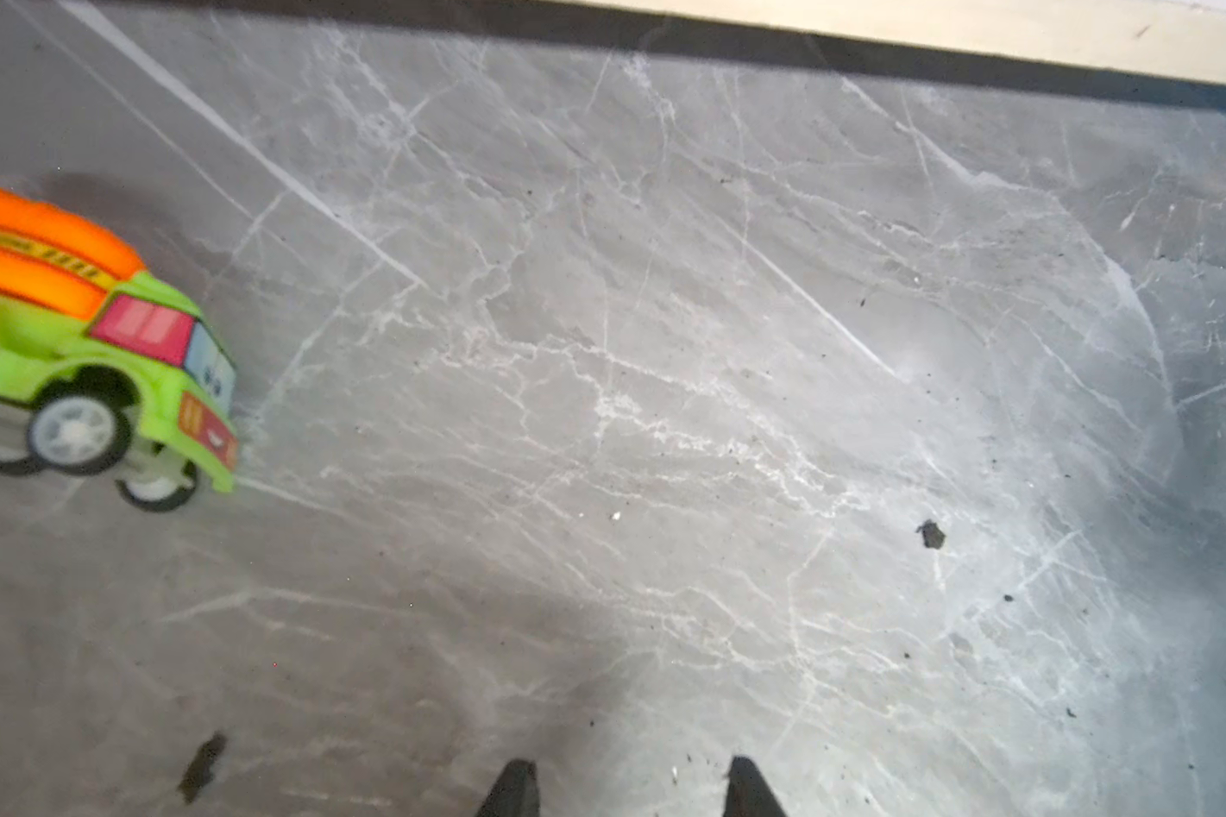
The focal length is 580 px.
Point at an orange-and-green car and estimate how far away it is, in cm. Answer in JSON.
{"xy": [9, 304], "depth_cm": 8.5}
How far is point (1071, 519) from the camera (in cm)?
17.2
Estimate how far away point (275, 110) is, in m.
0.127
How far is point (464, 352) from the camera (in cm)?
12.8
